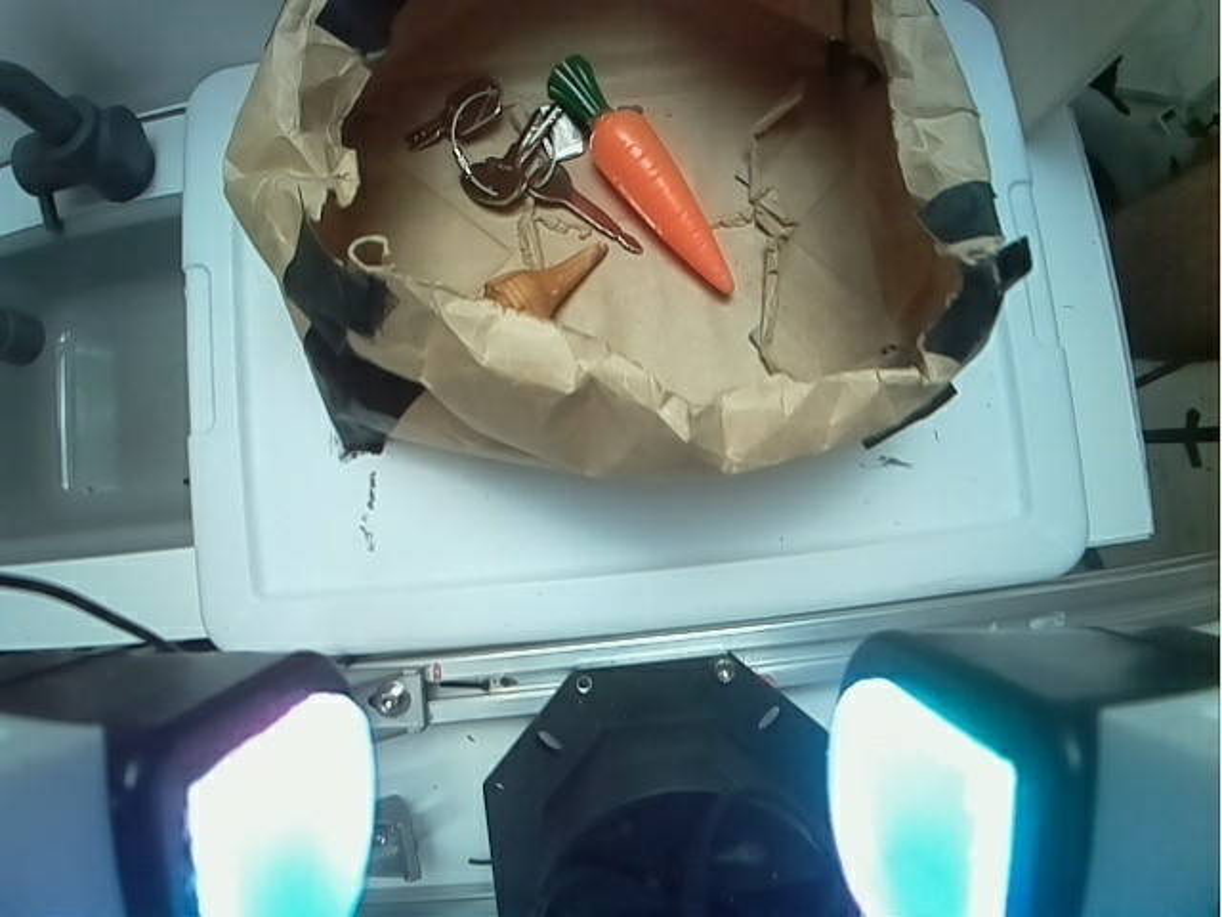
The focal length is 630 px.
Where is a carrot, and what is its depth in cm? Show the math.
Position in the image: (634, 161)
Endpoints: (565, 62), (727, 294)
Size in pixels = sqrt((727 - 565)^2 + (294 - 62)^2) = 283 px
Actual size: about 12.9 cm
Depth = focal length * actual size / size in pixels = 630 * 12.9 / 283 = 28.7 cm
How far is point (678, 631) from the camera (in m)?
0.282
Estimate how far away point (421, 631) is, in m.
0.284
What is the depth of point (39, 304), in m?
0.311
